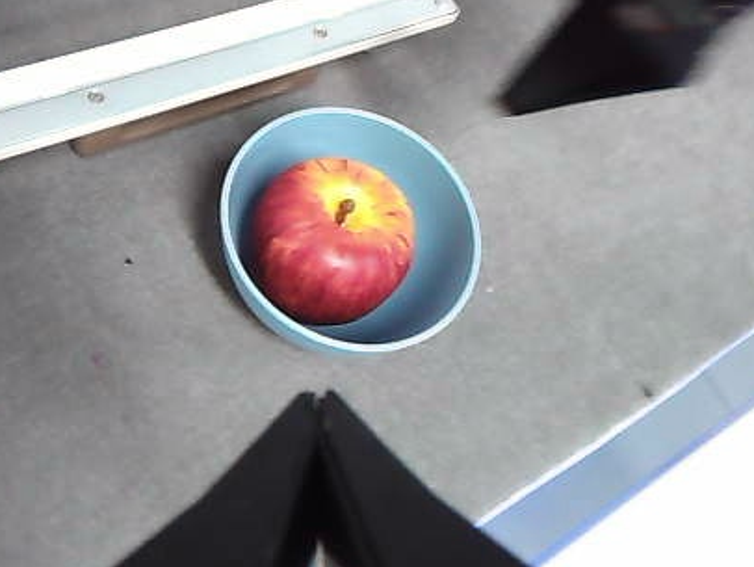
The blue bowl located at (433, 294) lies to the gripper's right.
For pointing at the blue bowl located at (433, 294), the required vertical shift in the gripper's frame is down.
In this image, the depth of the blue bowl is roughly 0.381 m.
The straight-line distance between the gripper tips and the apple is 0.228 m.
